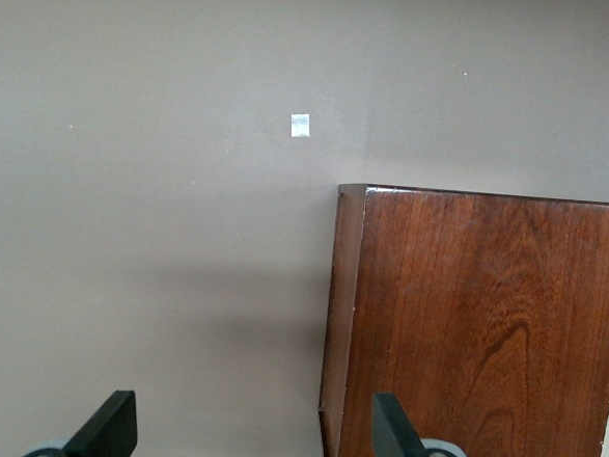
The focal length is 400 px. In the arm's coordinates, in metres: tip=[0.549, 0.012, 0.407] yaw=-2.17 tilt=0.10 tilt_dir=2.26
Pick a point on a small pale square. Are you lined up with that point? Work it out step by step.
Small pale square: pixel (300, 126)
Going straight down, the gripper lands at: (282, 244)
Gap right in the picture ≈ 0.029 m
Gap up in the picture ≈ 0.160 m
Picture right, in the arm's axes = (cos(yaw), sin(yaw)) = (cos(-2.17), sin(-2.17)) = (-0.564, -0.826)
Picture up, in the arm's axes = (-sin(yaw), cos(yaw)) = (0.826, -0.564)
Move = gap right × picture right + gap up × picture up = 0.029 × (-0.564, -0.826) + 0.160 × (0.826, -0.564) = (0.116, -0.114) m
New position = tip + move = (0.549, 0.012) + (0.116, -0.114) = (0.665, -0.102) m
Distance to move = √(0.116² + (-0.114)²) = 0.163 m
Lined up (within 0.02 m)? 0.163 ≥ 0.02, so no
